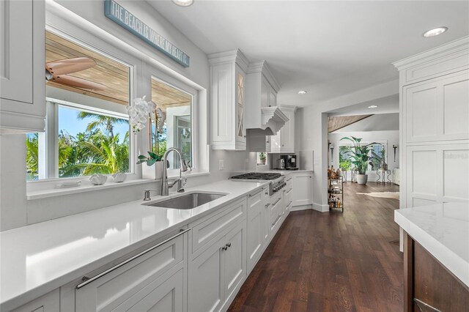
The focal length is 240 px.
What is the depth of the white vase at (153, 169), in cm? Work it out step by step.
Endpoints: (141, 170), (162, 170)
Real size ~ 16.6 cm
Size in the image = 162 - 141 = 21 px
Depth = focal length * real size / size in the image = 240 * 16.6 / 21 = 189.7 cm
